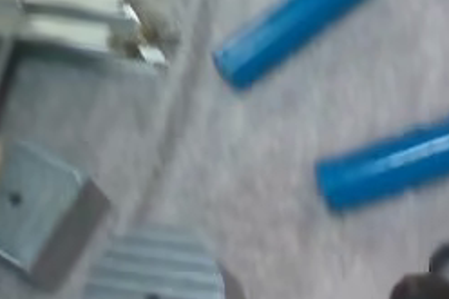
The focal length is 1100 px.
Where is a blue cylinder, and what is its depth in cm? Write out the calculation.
Position in the image: (323, 0)
Edge pixels: (280, 2), (308, 40)
Apparent size = sqrt((308 - 280)^2 + (40 - 2)^2) = 47 px
Physical size: about 1.7 cm
Depth = focal length * physical size / apparent size = 1100 * 1.7 / 47 = 39.8 cm
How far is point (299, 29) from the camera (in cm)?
40.4
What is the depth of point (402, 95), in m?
0.39
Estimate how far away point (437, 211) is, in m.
0.37
